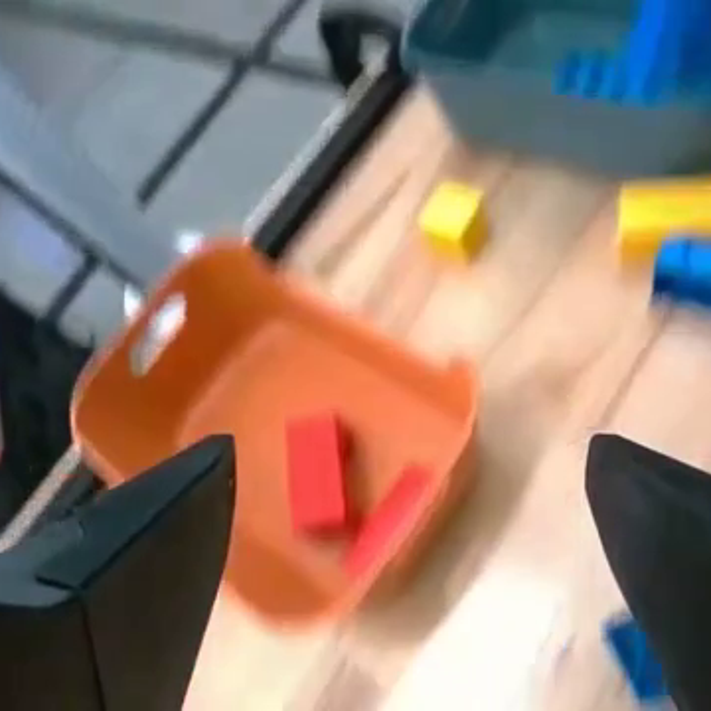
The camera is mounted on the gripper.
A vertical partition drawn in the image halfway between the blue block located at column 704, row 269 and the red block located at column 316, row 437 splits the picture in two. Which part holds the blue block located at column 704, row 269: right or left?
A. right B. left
A
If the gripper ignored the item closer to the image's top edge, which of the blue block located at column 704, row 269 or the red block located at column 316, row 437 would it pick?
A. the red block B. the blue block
A
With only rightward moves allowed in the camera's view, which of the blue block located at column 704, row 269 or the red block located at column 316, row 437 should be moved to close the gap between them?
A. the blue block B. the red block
B
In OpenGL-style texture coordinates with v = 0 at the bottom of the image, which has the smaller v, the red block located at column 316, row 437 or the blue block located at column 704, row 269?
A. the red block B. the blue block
A
